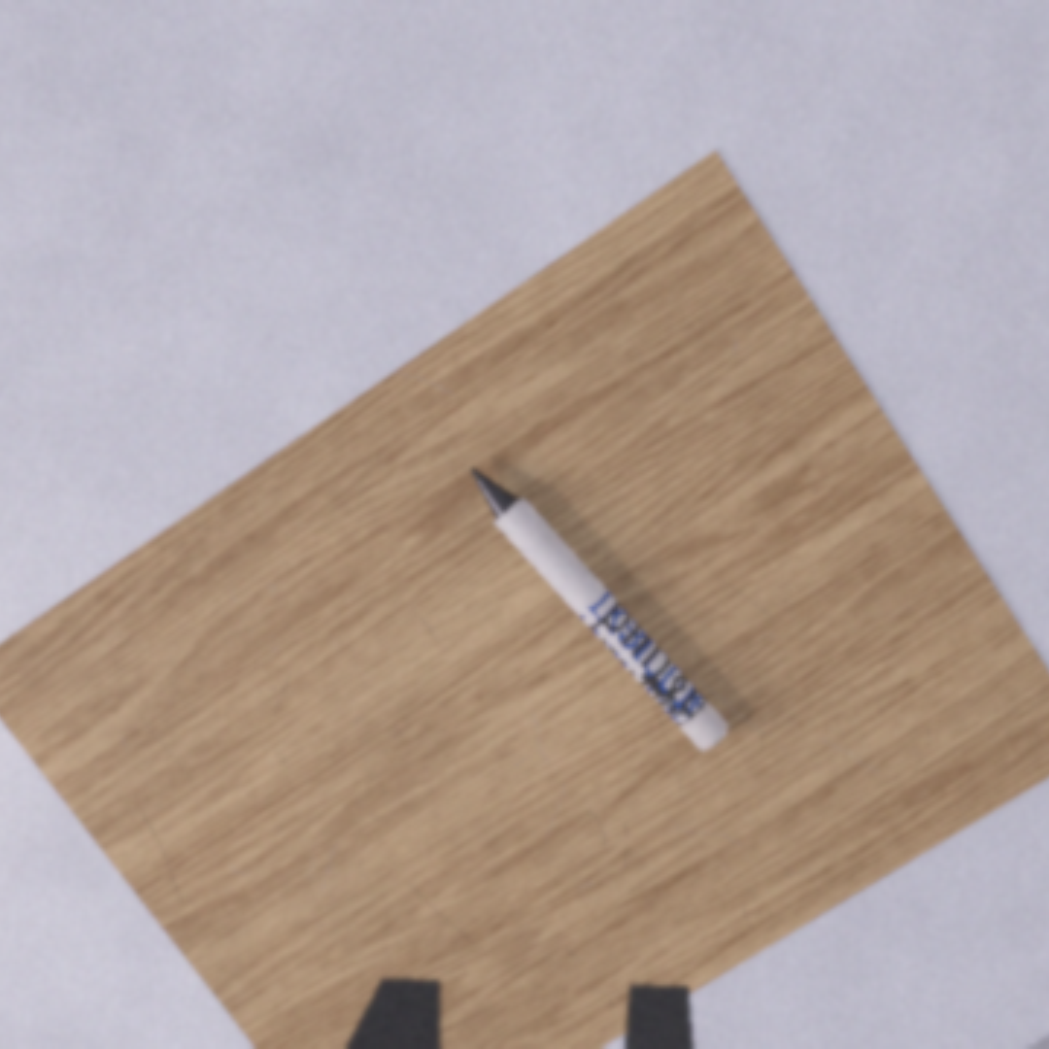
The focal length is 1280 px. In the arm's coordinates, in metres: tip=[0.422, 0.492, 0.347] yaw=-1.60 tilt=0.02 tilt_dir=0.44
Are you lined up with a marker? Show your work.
Marker: at (604, 613)
Where the gripper would land: (648, 545)
Gap right in the picture ≈ -0.014 m
Gap up in the picture ≈ -0.021 m
Picture right, in the arm's axes = (cos(yaw), sin(yaw)) = (cos(-1.60), sin(-1.60)) = (-0.029, -1.000)
Picture up, in the arm's axes = (-sin(yaw), cos(yaw)) = (1.000, -0.029)
Move = gap right · picture right + gap up · picture up = -0.014 · (-0.029, -1.000) + (-0.021) · (1.000, -0.029) = (-0.021, 0.015) m
New position = tip + move = (0.422, 0.492) + (-0.021, 0.015) = (0.401, 0.507) m
Length of the move = √((-0.021)² + 0.015²) = 0.026 m
Lined up (within 0.02 m)? 0.026 ≥ 0.02, so no
